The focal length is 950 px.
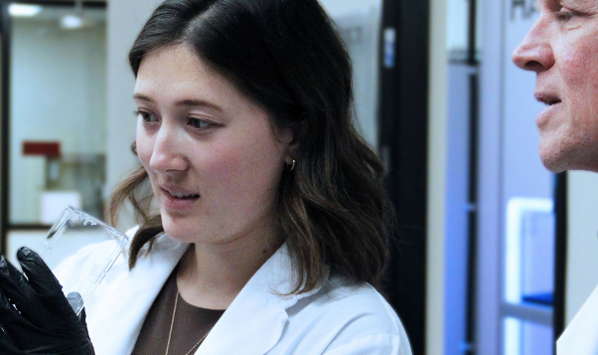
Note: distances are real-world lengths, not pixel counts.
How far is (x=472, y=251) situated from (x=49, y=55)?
6.81 m

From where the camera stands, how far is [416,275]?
3.26 metres

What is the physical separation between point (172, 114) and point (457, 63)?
2440 mm

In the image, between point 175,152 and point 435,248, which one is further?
point 435,248

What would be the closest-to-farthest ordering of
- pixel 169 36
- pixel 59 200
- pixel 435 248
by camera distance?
pixel 169 36 < pixel 435 248 < pixel 59 200

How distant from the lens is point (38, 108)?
9456 millimetres

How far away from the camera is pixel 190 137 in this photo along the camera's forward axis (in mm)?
1336

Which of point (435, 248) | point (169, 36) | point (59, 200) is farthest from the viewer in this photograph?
point (59, 200)

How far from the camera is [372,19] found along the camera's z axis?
3280mm

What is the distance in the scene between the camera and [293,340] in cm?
134

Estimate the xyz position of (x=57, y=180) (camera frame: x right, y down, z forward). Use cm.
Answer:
(-240, 3, 946)

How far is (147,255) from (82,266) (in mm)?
107

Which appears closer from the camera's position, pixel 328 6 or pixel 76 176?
pixel 328 6

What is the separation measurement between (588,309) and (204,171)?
0.55 metres

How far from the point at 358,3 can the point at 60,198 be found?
6.54 m

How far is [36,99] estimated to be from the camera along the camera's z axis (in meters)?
9.45

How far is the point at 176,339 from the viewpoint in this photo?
4.73ft

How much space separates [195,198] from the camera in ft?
4.44

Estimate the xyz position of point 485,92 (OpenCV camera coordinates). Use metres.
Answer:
(0.70, -0.32, 3.56)

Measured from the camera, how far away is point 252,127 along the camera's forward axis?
1372 mm

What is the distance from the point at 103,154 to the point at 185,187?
27.5ft

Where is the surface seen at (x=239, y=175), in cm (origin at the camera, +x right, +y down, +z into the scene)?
(-8, 0, 136)

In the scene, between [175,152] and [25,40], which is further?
[25,40]
